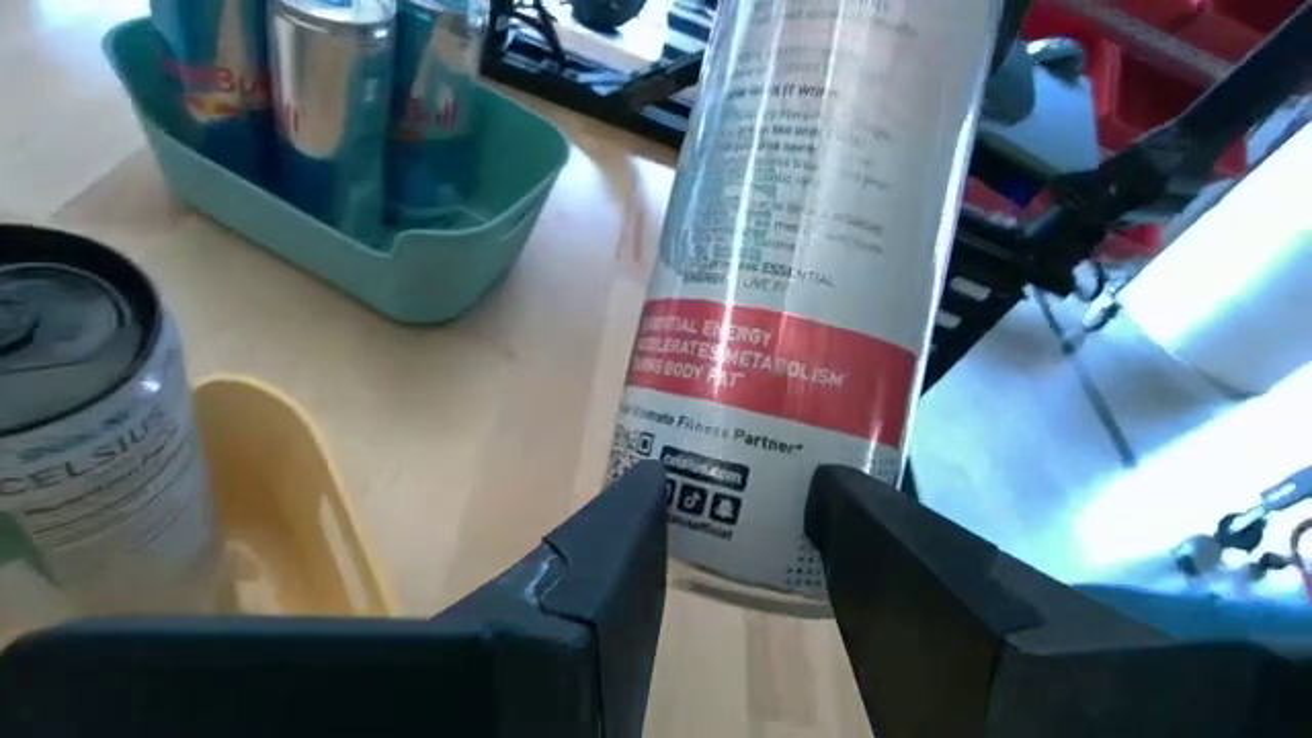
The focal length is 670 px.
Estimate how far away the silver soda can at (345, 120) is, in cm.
30.2
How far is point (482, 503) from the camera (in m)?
0.309
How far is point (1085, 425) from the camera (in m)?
2.113
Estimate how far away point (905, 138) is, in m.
0.108
